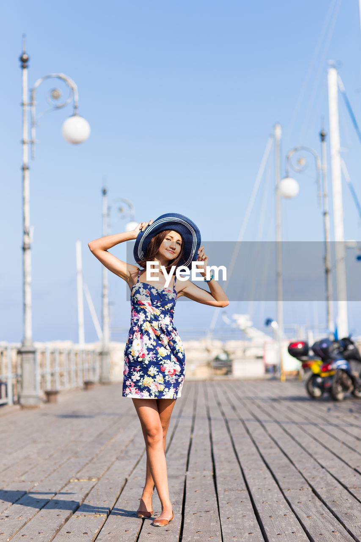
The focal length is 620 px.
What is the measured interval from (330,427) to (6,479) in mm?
4717

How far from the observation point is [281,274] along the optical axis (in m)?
24.0

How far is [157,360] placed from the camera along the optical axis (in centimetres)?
386

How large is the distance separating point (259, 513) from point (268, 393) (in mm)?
11486

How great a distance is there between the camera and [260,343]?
79.1 ft

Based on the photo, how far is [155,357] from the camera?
3863mm

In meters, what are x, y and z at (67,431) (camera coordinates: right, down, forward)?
(-1.62, 2.29, 8.81)

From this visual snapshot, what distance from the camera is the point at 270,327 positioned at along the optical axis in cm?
2394

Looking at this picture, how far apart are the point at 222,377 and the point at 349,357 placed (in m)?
10.8

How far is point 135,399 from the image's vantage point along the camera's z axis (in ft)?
12.8

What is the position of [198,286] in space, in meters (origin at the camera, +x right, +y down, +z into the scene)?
(0.12, 0.10, 4.19)

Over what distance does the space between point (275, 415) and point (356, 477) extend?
5.17 m

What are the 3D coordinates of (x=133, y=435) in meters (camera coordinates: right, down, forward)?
(-0.61, 2.17, 8.13)

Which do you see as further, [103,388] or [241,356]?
[241,356]

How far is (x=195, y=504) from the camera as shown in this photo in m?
4.47

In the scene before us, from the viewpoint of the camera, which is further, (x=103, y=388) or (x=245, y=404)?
(x=103, y=388)

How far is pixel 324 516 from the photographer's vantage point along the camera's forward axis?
4.02 metres

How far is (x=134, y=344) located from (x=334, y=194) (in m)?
11.2

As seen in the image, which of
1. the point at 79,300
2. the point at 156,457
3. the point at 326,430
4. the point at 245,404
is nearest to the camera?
the point at 156,457

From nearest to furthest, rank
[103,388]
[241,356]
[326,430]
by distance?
[326,430] → [103,388] → [241,356]

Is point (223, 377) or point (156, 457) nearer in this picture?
point (156, 457)

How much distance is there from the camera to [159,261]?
13.2ft

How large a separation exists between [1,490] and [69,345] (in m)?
40.1
